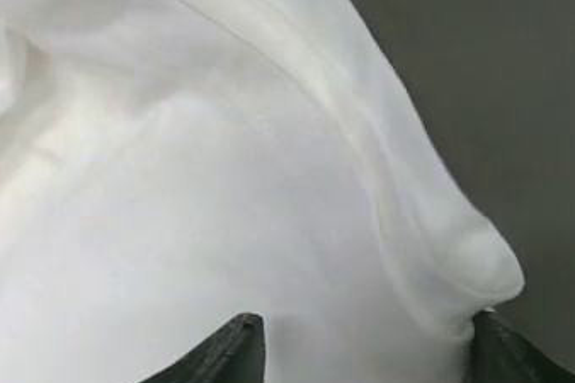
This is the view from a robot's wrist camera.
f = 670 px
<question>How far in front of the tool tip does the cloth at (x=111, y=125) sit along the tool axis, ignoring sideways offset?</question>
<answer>Approximately 2.0 inches.</answer>
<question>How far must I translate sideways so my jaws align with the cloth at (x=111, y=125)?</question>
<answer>Left by 2.6 inches.</answer>
